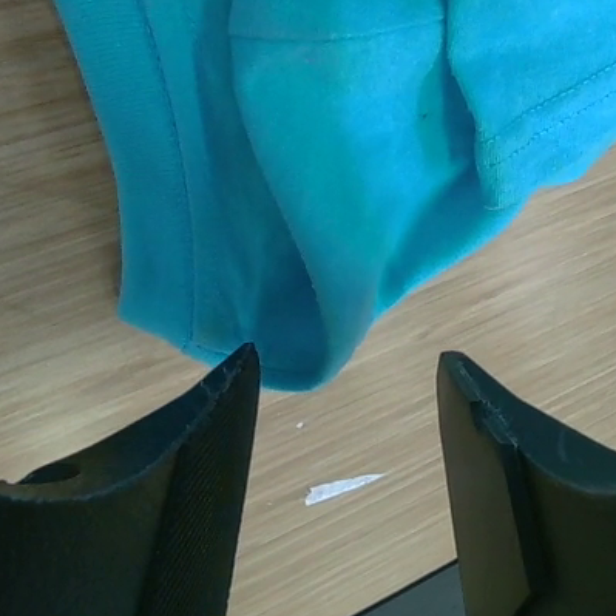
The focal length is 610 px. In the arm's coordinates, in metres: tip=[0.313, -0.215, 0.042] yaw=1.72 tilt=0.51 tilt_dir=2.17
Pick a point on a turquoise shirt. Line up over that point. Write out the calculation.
Turquoise shirt: pixel (335, 94)
Spot straight below the gripper: (341, 343)
Gap right in the image: about 0.002 m
Gap up in the image: about 0.062 m
Image right, in the arm's axes = (cos(yaw), sin(yaw)) = (cos(1.72), sin(1.72)) = (-0.149, 0.989)
Image up, in the arm's axes = (-sin(yaw), cos(yaw)) = (-0.989, -0.149)
Move = gap right * image right + gap up * image up = 0.002 * (-0.149, 0.989) + 0.062 * (-0.989, -0.149) = (-0.062, -0.007) m
Target = tip + move = (0.313, -0.215) + (-0.062, -0.007) = (0.251, -0.222) m
Length of the move = sqrt((-0.062)^2 + (-0.007)^2) = 0.062 m
Lined up to begin with (within 0.02 m)? 0.062 >= 0.02, so no
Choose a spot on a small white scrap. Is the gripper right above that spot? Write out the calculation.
Small white scrap: pixel (321, 493)
Spot straight below the gripper: (341, 343)
Gap right in the image: about 0.005 m, ignoring height (the point only appears left of the landing spot because of the viewpoint)
Gap up in the image: about -0.111 m
Image right, in the arm's axes = (cos(yaw), sin(yaw)) = (cos(1.72), sin(1.72)) = (-0.149, 0.989)
Image up, in the arm's axes = (-sin(yaw), cos(yaw)) = (-0.989, -0.149)
Move = gap right * image right + gap up * image up = 0.005 * (-0.149, 0.989) + (-0.111) * (-0.989, -0.149) = (0.109, 0.021) m
Target = tip + move = (0.313, -0.215) + (0.109, 0.021) = (0.422, -0.194) m
Length of the move = sqrt(0.109^2 + 0.021^2) = 0.111 m
Lined up (within 0.02 m)? 0.111 >= 0.02, so no
